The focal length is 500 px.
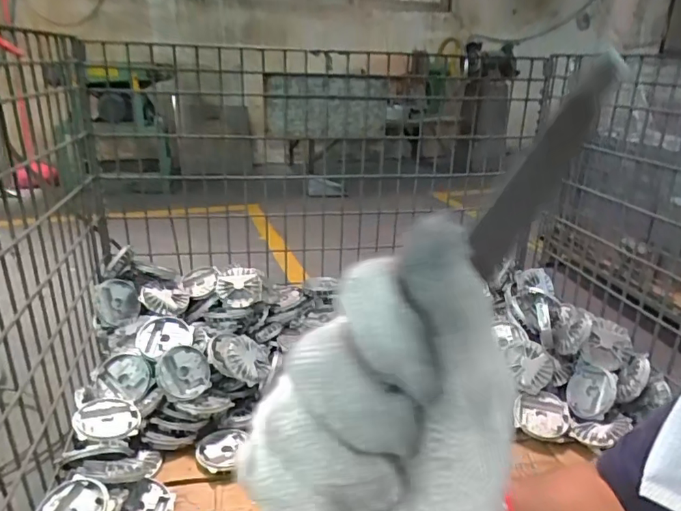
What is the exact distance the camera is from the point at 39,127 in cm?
99.4

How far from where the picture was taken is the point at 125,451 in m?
0.87

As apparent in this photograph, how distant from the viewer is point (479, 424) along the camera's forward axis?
0.18 metres

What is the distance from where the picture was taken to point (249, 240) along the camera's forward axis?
1.37 m

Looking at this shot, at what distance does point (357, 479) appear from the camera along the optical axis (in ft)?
0.55

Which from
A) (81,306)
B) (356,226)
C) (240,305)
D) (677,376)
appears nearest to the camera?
(677,376)

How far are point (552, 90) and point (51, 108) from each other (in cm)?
118.5

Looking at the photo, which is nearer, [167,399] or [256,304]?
[167,399]

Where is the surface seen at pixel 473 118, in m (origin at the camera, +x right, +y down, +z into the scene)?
(0.341, -0.352, 1.282)

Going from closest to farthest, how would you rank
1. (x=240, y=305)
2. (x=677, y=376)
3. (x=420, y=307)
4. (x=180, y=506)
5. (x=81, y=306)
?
(x=420, y=307) → (x=180, y=506) → (x=677, y=376) → (x=81, y=306) → (x=240, y=305)

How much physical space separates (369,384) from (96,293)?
1.16 metres

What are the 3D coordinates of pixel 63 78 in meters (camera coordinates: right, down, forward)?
(-0.680, -0.433, 1.223)

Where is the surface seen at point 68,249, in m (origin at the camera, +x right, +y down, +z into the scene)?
(-0.572, -0.014, 1.048)

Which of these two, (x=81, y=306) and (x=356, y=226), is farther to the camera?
(x=356, y=226)

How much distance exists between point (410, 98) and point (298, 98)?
317 millimetres

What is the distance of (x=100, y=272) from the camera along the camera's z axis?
1.23 metres

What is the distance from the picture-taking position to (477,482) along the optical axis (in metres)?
0.18

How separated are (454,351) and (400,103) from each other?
1297 mm

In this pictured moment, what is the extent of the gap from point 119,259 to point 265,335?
407 millimetres

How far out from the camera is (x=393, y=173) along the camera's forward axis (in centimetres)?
137.0

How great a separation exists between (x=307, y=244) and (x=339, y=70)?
469mm

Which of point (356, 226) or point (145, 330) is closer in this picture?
point (145, 330)

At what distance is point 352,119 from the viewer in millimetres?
1526
